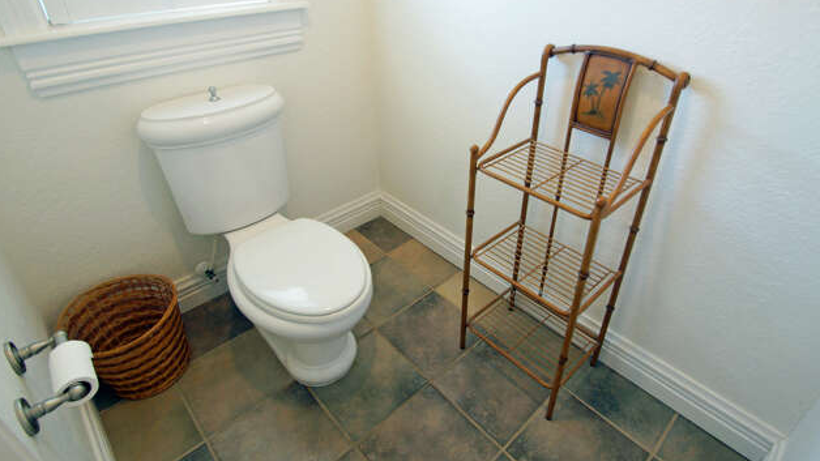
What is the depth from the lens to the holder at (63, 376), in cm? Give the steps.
Edge pixels: (12, 341), (33, 437)
Physical span parallel to the image plane ≈ 18.3 cm
Span in the image = sqrt((33 - 12)^2 + (437 - 341)^2) = 98 px
Focal length ≈ 420 px
Depth = focal length * physical span / span in the image = 420 * 18.3 / 98 = 78.4 cm
